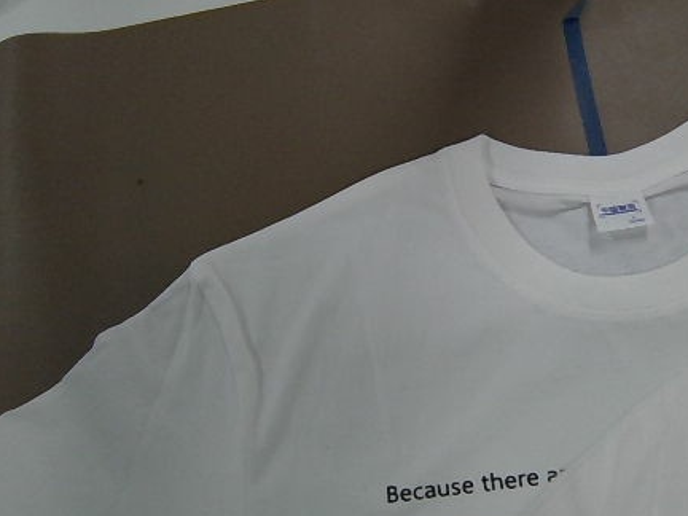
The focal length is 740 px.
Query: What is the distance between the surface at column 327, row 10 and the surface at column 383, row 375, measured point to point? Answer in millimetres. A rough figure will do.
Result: Roughly 243mm in a straight line.
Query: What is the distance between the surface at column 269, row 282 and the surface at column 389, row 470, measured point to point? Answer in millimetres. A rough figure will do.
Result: Roughly 129mm in a straight line.
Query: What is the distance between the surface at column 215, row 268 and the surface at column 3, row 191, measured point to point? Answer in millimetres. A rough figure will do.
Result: Roughly 155mm in a straight line.
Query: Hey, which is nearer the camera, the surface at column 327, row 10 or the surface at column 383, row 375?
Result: It's the surface at column 383, row 375.
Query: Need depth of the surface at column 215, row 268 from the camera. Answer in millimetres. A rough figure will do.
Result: About 443mm.
